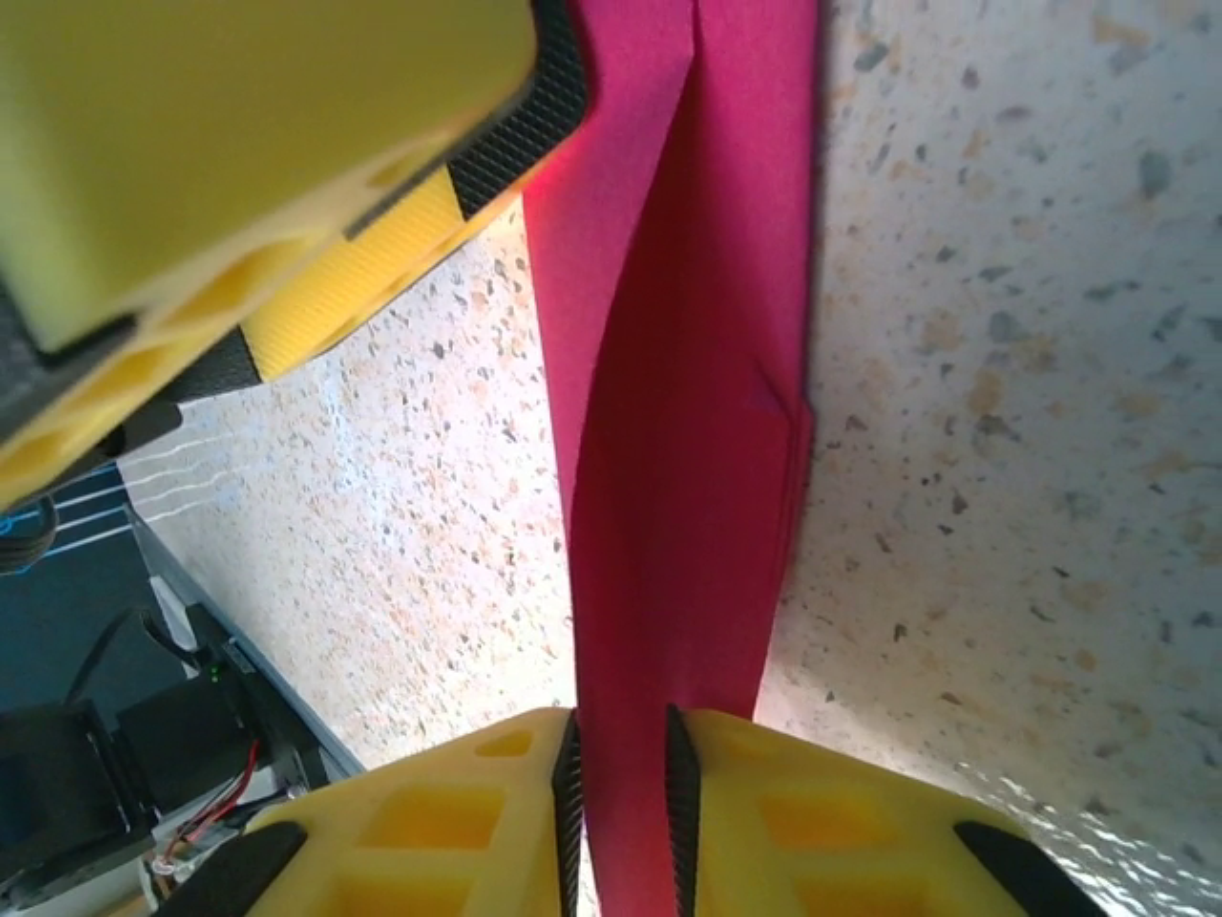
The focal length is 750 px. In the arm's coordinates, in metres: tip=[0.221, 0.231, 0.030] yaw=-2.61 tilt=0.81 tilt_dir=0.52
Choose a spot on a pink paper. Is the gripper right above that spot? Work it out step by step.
Pink paper: pixel (688, 383)
Where the gripper would land: (701, 687)
Error right in the picture: about -0.008 m
Error up in the picture: about 0.041 m
Picture right, in the arm's axes = (cos(yaw), sin(yaw)) = (cos(-2.61), sin(-2.61)) = (-0.862, -0.507)
Picture up, in the arm's axes = (-sin(yaw), cos(yaw)) = (0.507, -0.862)
Move = error right * picture right + error up * picture up = -0.008 * (-0.862, -0.507) + 0.041 * (0.507, -0.862) = (0.028, -0.031) m
Goal = tip + move = (0.221, 0.231) + (0.028, -0.031) = (0.249, 0.200) m
Distance to move = sqrt(0.028^2 + (-0.031)^2) = 0.042 m
Lined up (within 0.02 m)? 0.042 >= 0.02, so no
